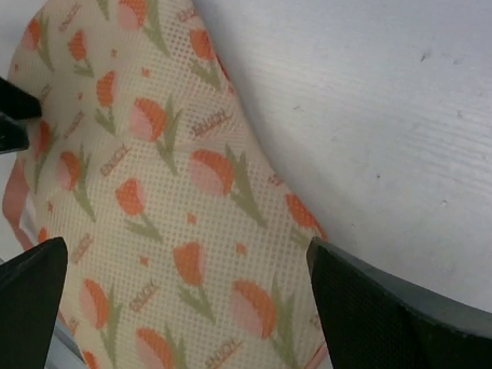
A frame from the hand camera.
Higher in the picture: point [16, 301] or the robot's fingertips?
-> The robot's fingertips.
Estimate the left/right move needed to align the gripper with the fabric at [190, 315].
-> Right 3mm.
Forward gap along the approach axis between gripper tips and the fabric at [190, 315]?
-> 11mm.
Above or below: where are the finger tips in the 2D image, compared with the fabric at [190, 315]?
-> Above.
